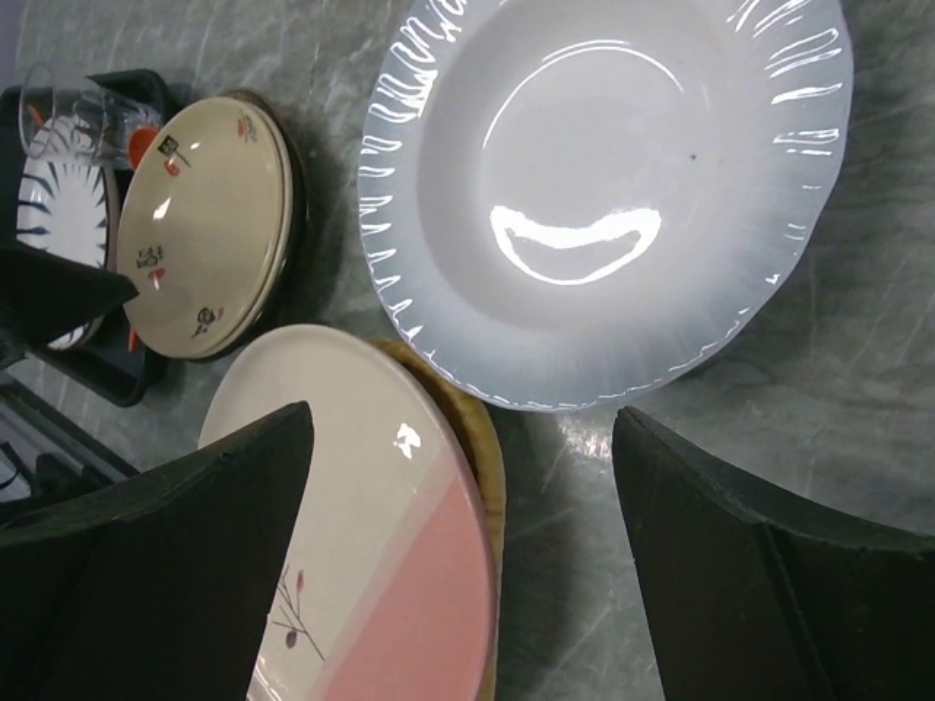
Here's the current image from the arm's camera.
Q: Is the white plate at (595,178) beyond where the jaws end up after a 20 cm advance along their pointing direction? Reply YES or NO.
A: NO
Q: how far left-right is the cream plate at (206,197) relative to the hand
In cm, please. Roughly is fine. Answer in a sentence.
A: The arm's lateral step to align the jaws with the cream plate at (206,197) is 16 cm left.
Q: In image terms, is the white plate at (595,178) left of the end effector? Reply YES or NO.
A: NO
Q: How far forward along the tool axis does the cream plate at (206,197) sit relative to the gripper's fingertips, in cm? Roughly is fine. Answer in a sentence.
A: The along-axis distance from the fingertips to the cream plate at (206,197) works out to 21 cm.
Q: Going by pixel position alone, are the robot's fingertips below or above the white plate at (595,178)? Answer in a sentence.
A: In the frame, the robot's fingertips are below the white plate at (595,178).
